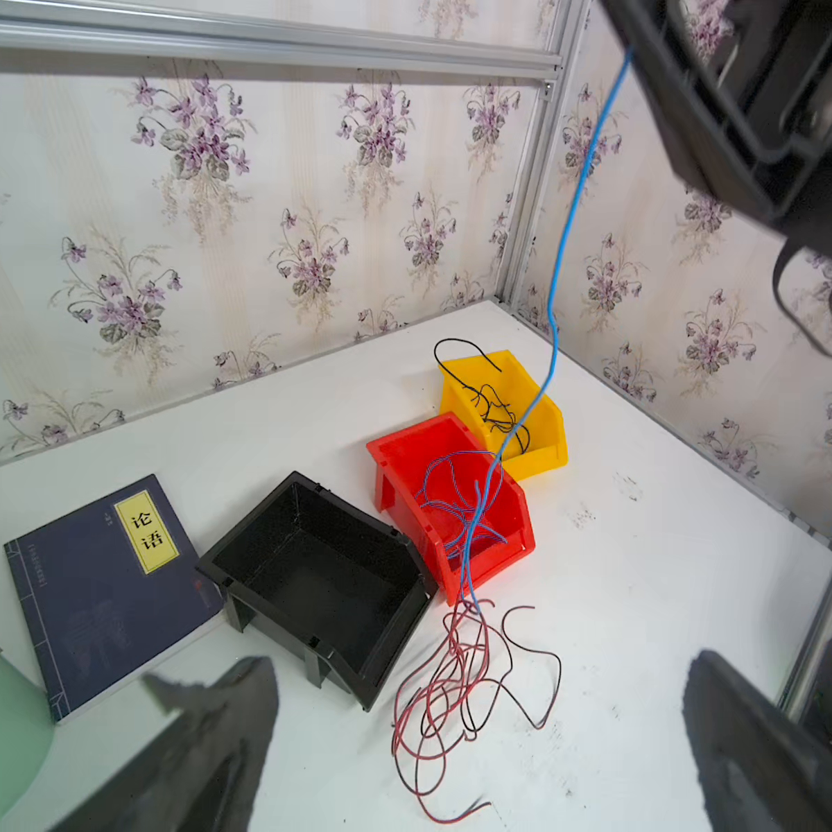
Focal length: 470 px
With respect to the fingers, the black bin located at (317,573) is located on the left.
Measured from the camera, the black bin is 19.0 inches away.
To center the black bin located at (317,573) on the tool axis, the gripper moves 6.7 inches left and 10.7 inches down.
